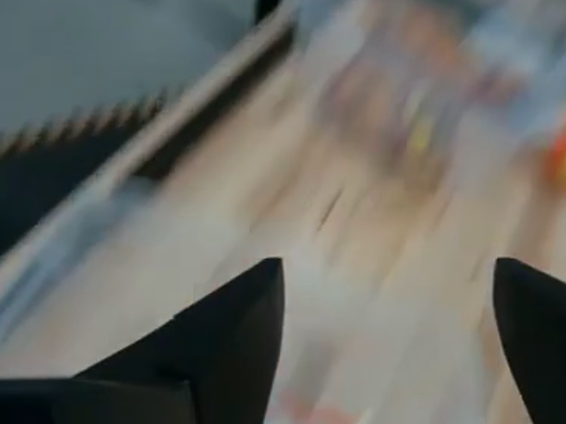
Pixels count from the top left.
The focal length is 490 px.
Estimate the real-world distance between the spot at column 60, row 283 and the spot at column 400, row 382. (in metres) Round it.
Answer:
around 0.29 m
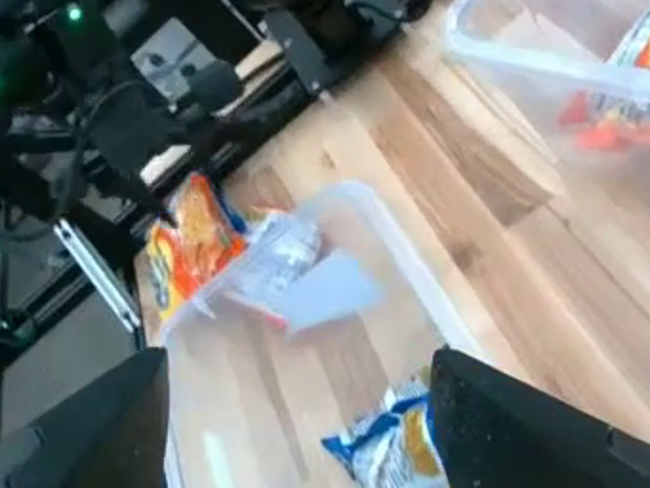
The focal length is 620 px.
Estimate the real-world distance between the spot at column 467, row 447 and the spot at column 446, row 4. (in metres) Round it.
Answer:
around 0.62 m
